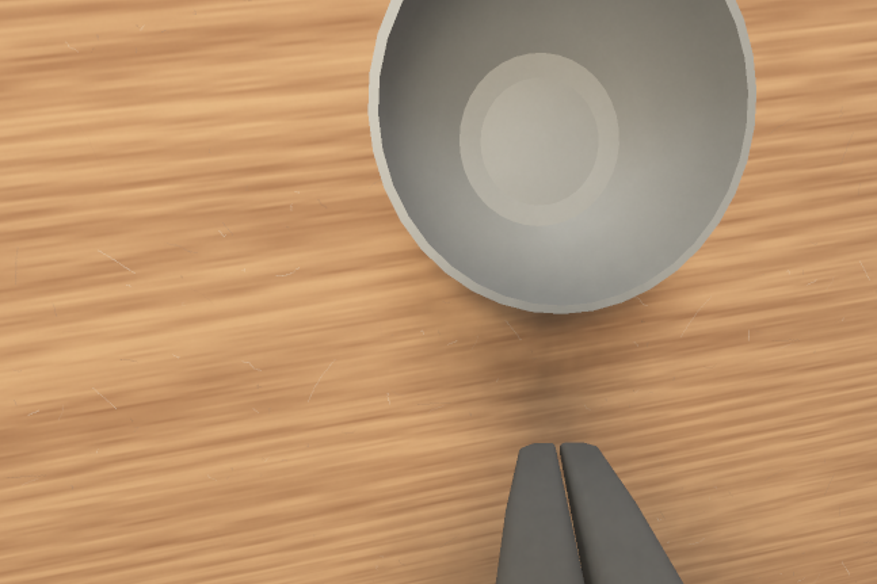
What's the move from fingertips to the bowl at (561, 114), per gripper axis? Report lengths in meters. Right by 0.018 m / up by 0.050 m / forward by 0.128 m.
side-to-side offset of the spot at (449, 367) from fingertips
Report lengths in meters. Left by 0.031 m.
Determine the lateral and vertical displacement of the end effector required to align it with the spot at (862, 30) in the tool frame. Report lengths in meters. Right by 0.153 m / up by 0.080 m.
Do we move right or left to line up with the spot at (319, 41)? Left.
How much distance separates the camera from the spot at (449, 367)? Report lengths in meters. About 0.192 m.
